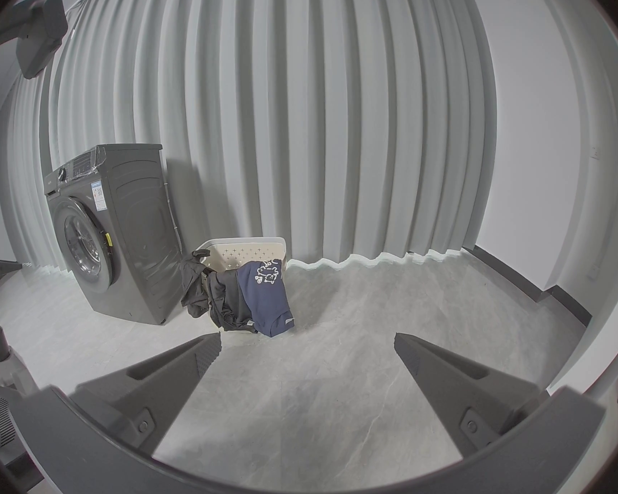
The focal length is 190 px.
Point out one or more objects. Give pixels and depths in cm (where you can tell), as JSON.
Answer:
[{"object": "grey washing machine", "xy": [117, 232]}, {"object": "navy garment", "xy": [263, 297], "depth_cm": 58.9}, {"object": "cream laundry basket", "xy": [246, 252], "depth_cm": 84.5}]

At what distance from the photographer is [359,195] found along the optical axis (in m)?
1.138

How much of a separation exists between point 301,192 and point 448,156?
3.383ft

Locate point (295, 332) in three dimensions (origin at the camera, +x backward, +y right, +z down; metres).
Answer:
(-0.772, -0.055, 0.370)

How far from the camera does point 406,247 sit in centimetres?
124.6

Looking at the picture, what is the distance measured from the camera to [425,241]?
1247 millimetres

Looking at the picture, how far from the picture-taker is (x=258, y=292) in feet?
1.915

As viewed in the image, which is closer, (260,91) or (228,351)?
(228,351)

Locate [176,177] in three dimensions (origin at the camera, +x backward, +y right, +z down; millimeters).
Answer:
(-926, -785, -412)

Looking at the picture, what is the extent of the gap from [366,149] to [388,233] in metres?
0.585

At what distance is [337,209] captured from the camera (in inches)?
43.84

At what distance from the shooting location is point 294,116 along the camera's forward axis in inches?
35.20

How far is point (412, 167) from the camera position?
101.4 centimetres

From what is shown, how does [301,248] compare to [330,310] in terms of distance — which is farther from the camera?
[301,248]

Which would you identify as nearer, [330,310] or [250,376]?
[250,376]

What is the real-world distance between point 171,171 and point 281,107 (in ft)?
2.411

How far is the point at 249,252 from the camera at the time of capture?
0.846m

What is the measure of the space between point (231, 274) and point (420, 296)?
0.967 meters
